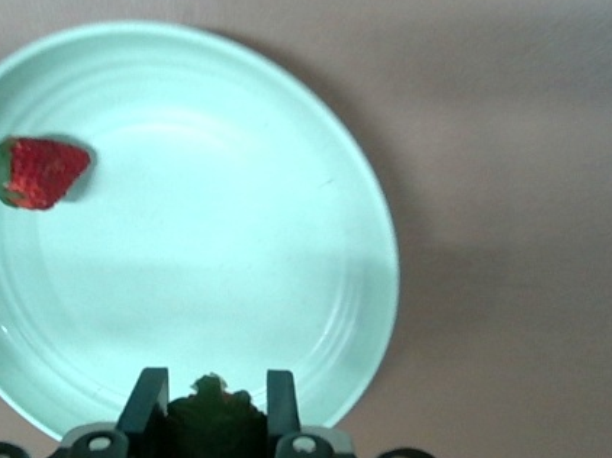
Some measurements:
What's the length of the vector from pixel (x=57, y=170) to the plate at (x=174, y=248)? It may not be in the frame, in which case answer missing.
Roughly 5.9cm.
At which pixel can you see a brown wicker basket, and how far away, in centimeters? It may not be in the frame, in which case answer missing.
missing
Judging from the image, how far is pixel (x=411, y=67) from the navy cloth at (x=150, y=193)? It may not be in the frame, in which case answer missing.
missing
